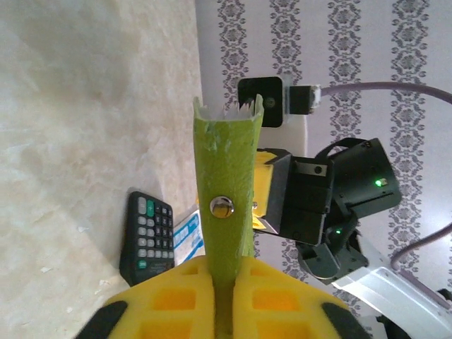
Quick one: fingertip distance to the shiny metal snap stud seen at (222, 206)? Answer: About 3.6 cm from the shiny metal snap stud seen at (222, 206).
